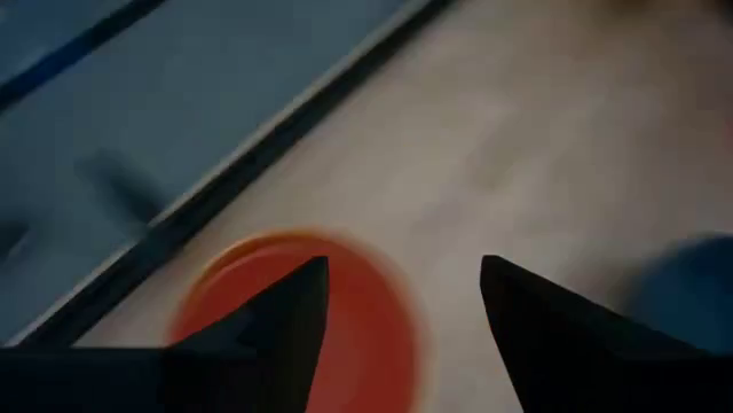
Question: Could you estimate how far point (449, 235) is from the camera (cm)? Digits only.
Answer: 30.2

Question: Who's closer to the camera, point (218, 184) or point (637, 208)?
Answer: point (218, 184)

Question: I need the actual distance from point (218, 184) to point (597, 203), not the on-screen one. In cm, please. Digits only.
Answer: 31.7

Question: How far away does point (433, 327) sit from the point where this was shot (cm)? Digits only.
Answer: 28.9

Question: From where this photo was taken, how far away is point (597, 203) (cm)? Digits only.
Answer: 32.4

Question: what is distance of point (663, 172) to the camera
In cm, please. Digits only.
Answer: 33.8

